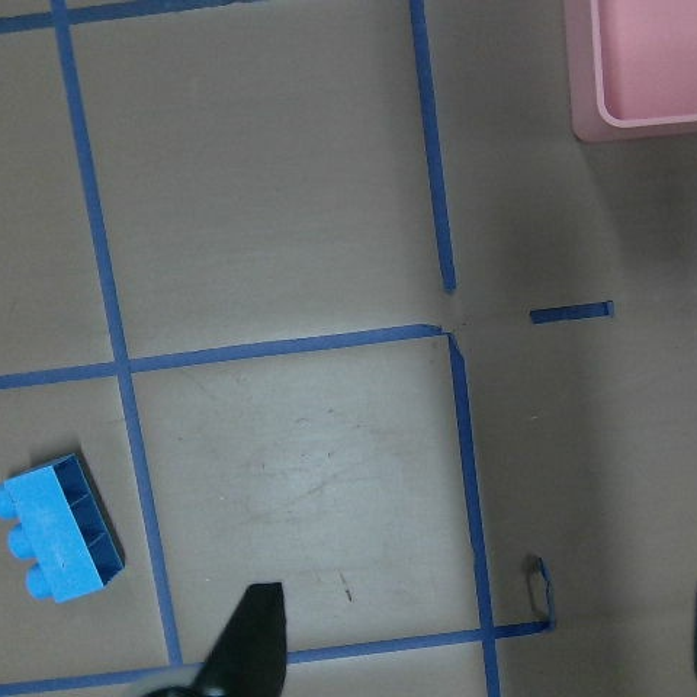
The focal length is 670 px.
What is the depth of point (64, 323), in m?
0.481
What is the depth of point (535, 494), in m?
0.505
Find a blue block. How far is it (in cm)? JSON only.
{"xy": [63, 533], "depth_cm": 47.0}
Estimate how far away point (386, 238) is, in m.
0.478
